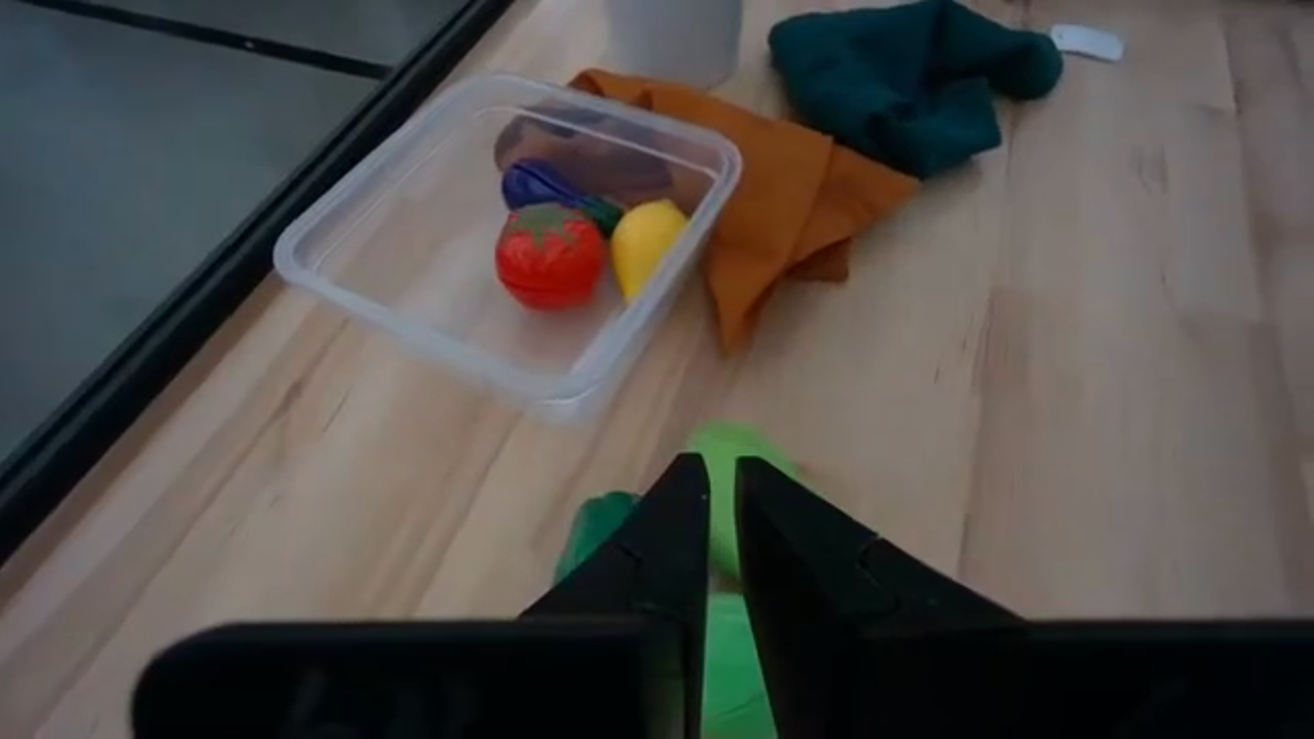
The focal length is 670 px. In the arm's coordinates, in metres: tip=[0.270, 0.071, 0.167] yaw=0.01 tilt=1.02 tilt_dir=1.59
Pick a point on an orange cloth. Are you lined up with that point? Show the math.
Orange cloth: at (814, 193)
Going straight down, the gripper lands at: (698, 718)
Offset right in the image ≈ 0.063 m
Offset up in the image ≈ 0.225 m
Image right, in the arm's axes = (cos(yaw), sin(yaw)) = (cos(0.01), sin(0.01)) = (1.000, 0.010)
Image up, in the arm's axes = (-sin(yaw), cos(yaw)) = (-0.010, 1.000)
Move = offset right × image right + offset up × image up = 0.063 × (1.000, 0.010) + 0.225 × (-0.010, 1.000) = (0.061, 0.226) m
Target = tip + move = (0.270, 0.071) + (0.061, 0.226) = (0.331, 0.297) m
Length of the move = √(0.061² + 0.226²) = 0.234 m
Lined up (within 0.02 m)? 0.234 ≥ 0.02, so no
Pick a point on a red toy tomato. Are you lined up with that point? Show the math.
Red toy tomato: at (549, 243)
Going straight down, the gripper lands at: (698, 718)
Offset right in the image ≈ -0.067 m
Offset up in the image ≈ 0.196 m
Image right, in the arm's axes = (cos(yaw), sin(yaw)) = (cos(0.01), sin(0.01)) = (1.000, 0.010)
Image up, in the arm's axes = (-sin(yaw), cos(yaw)) = (-0.010, 1.000)
Move = offset right × image right + offset up × image up = -0.067 × (1.000, 0.010) + 0.196 × (-0.010, 1.000) = (-0.069, 0.195) m
Target = tip + move = (0.270, 0.071) + (-0.069, 0.195) = (0.201, 0.266) m
Length of the move = √((-0.069)² + 0.195²) = 0.207 m
Lined up (within 0.02 m)? 0.207 ≥ 0.02, so no
